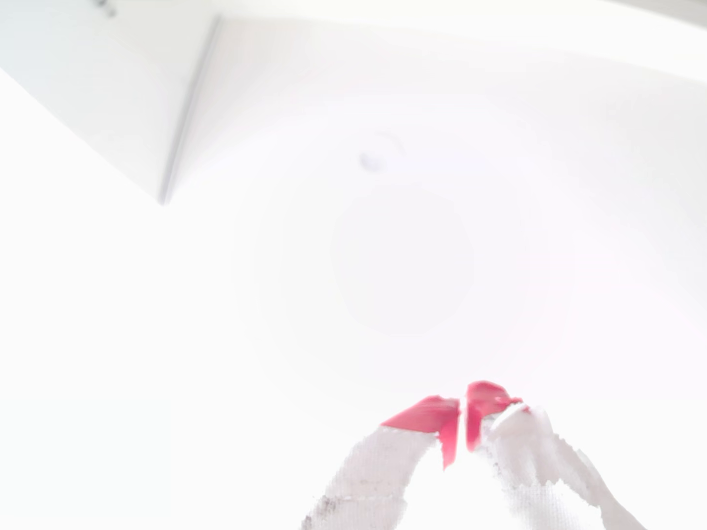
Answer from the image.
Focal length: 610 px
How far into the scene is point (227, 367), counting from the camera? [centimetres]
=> ~28.0 cm
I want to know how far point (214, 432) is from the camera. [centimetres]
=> ~27.7 cm
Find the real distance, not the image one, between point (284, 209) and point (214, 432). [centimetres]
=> ~11.4 cm
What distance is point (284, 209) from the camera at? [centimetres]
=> ~29.2 cm
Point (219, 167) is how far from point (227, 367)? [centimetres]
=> ~10.0 cm
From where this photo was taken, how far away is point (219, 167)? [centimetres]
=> ~29.8 cm
